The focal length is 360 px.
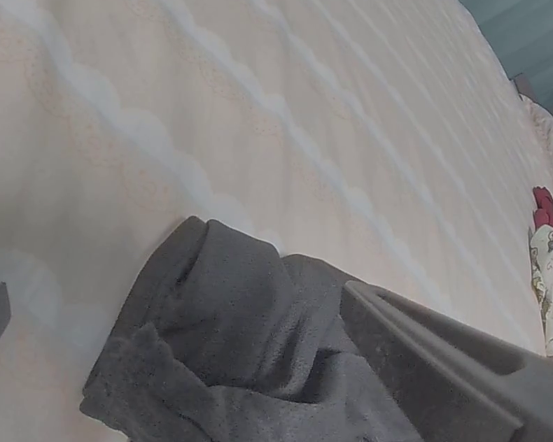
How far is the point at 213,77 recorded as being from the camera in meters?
0.181

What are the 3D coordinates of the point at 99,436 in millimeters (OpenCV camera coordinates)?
(-54, 78, 112)

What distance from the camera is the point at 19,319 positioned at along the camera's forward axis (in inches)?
3.93

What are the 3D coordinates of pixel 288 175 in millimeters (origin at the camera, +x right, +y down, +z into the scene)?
(7, -25, 206)

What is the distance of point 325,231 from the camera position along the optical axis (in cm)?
21.9

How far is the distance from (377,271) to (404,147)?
0.133 m

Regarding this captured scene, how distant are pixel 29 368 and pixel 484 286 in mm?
434

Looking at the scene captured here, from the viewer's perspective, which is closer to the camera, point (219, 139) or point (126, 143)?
point (126, 143)

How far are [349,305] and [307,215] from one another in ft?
0.356

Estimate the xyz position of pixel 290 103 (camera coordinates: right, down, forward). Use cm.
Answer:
(1.0, -7.2, 22.3)

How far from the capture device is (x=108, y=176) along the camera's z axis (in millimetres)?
130

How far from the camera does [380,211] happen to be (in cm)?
27.1

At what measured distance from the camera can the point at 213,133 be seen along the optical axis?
0.566 feet

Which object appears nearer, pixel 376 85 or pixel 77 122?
pixel 77 122

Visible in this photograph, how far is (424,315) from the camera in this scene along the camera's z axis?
8.8 centimetres

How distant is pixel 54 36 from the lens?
0.389 feet

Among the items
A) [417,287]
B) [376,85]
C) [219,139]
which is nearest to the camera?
[219,139]

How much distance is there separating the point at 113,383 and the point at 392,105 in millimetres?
320

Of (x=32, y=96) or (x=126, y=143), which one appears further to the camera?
(x=126, y=143)

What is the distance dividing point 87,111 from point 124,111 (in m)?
0.017

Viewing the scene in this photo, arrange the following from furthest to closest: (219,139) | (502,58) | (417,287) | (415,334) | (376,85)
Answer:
(502,58)
(376,85)
(417,287)
(219,139)
(415,334)

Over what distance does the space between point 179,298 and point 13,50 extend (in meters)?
0.116

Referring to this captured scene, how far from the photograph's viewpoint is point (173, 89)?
0.160 m
